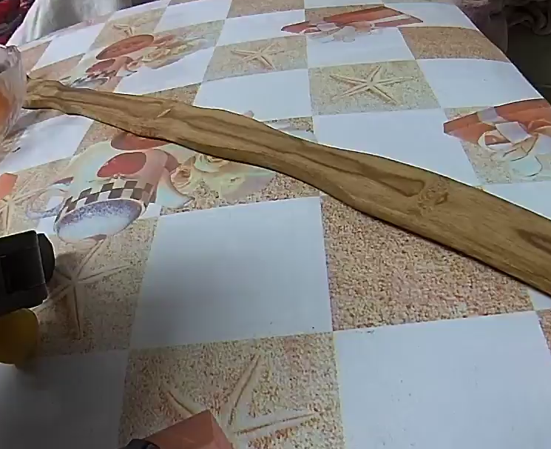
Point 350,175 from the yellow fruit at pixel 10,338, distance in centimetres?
13.4 cm
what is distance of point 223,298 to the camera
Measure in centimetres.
14.8 cm
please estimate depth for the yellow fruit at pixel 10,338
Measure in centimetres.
12.9 cm
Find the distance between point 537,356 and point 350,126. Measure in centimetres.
13.8 cm
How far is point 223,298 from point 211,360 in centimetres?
2.4 cm
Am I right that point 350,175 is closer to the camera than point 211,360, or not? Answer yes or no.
no
